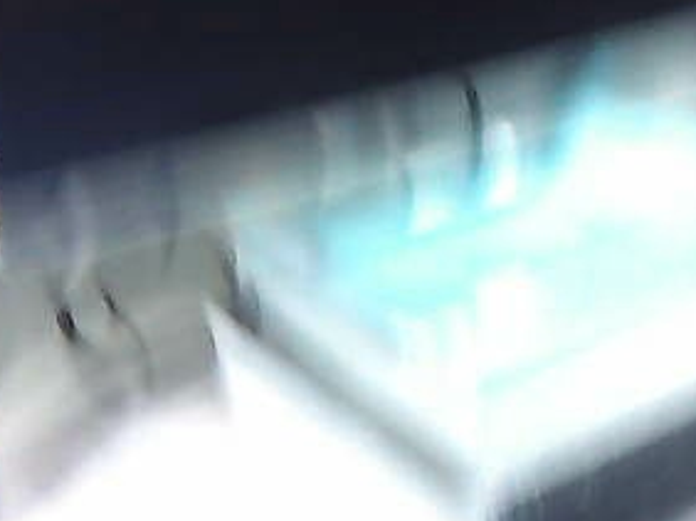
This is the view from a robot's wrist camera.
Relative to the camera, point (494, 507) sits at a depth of 0.40 metres.
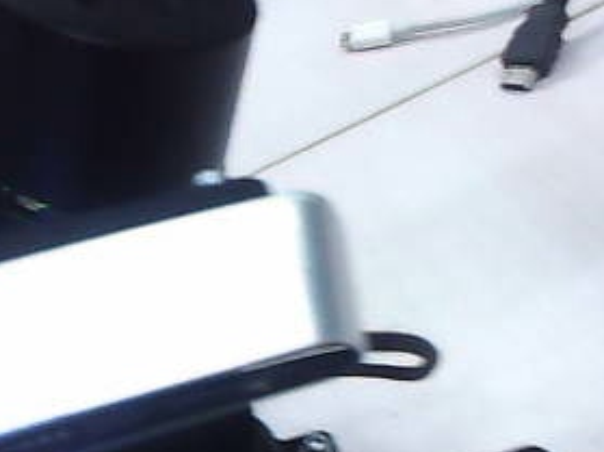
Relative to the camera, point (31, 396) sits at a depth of 0.12 metres.
